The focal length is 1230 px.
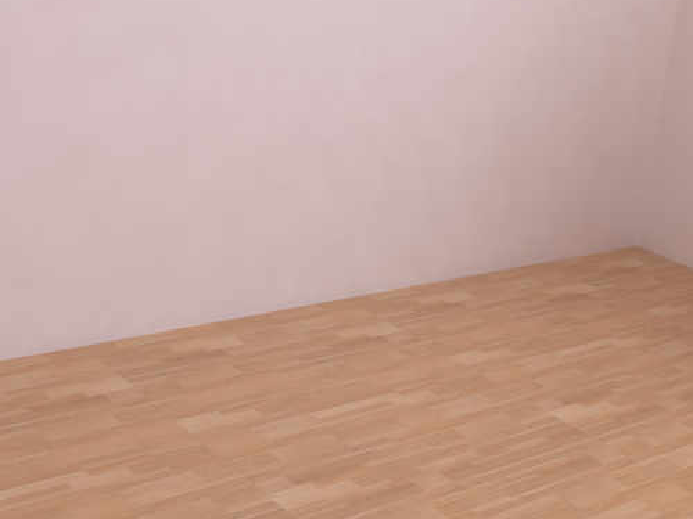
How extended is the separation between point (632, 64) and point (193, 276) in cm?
171

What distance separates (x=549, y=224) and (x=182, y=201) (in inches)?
55.3

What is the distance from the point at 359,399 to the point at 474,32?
1214mm

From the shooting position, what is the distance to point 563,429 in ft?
9.51

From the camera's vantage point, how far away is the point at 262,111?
320cm

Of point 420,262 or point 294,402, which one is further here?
point 420,262

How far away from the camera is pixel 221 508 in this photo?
244 cm

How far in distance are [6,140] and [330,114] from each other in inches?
35.3

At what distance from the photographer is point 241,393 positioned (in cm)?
293

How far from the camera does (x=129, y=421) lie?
275 cm

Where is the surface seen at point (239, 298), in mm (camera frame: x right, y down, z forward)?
(-287, 104, 3351)

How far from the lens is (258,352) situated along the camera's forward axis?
125 inches

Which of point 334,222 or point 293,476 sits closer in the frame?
point 293,476

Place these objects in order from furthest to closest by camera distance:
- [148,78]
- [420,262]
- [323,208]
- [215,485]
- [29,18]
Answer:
[420,262]
[323,208]
[148,78]
[29,18]
[215,485]

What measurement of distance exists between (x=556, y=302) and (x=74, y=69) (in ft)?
5.36

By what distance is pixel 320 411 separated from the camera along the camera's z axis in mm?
2876

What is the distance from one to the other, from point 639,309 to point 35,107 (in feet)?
6.26

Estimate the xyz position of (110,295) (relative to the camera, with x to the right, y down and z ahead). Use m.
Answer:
(-0.58, 0.09, 3.11)

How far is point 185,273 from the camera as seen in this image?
3219 millimetres

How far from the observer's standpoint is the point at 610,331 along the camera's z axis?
353 cm

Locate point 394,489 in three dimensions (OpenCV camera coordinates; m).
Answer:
(0.10, 0.48, 2.57)

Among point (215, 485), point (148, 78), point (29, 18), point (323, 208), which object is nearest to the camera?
point (215, 485)

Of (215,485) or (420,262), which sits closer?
(215,485)
